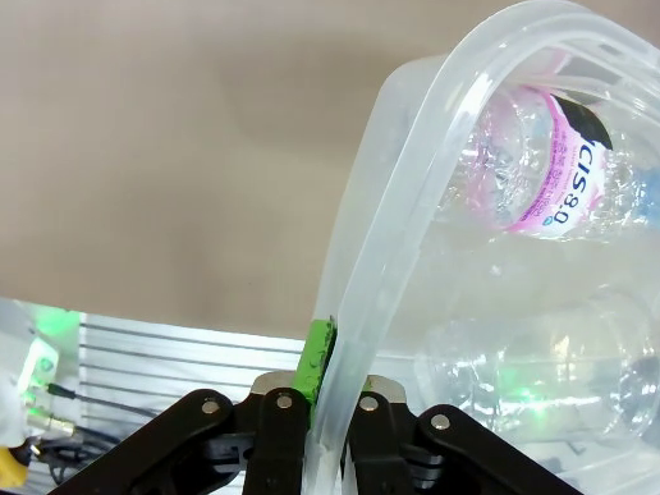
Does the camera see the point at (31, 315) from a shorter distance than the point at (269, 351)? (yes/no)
Yes.
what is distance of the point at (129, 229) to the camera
311 mm.
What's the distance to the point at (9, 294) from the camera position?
304 mm.
